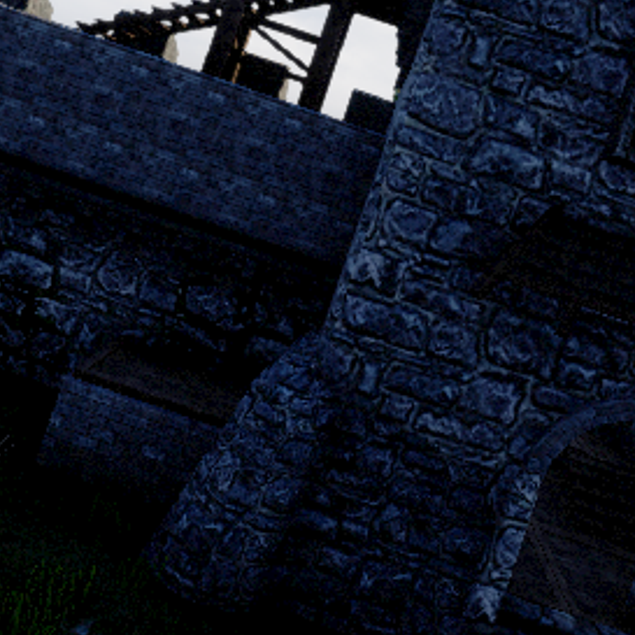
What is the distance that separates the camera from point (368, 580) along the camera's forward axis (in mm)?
11247

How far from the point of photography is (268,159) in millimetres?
13588

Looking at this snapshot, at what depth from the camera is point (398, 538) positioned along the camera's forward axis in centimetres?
1128

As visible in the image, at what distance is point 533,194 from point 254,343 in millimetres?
6524

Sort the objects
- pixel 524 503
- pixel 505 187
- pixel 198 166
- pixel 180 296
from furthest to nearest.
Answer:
pixel 180 296 > pixel 198 166 > pixel 524 503 > pixel 505 187

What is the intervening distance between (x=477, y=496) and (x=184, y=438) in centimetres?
465

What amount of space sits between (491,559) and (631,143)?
20.2 feet

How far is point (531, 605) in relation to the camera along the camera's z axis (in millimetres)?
12542

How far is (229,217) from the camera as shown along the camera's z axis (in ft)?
45.5

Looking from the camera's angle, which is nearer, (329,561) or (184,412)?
(329,561)

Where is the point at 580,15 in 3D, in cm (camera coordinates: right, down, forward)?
(378, -430, 982)

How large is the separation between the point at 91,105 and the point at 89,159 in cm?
99

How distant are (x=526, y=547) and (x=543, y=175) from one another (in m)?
7.43

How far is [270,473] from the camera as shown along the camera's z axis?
429 inches

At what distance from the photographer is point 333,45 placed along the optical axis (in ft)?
46.0

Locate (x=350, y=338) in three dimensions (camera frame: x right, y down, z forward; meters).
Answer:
(0.48, 0.22, 11.01)

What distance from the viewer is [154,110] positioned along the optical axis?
13.5 meters

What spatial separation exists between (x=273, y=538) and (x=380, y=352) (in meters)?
2.82

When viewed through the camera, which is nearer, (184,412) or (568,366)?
(568,366)

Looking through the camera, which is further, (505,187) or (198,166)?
(198,166)

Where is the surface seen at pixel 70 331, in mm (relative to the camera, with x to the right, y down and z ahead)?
(-4681, 125, 15012)

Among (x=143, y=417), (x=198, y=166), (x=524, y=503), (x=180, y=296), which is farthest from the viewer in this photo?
(x=180, y=296)

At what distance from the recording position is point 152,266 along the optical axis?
1465 cm
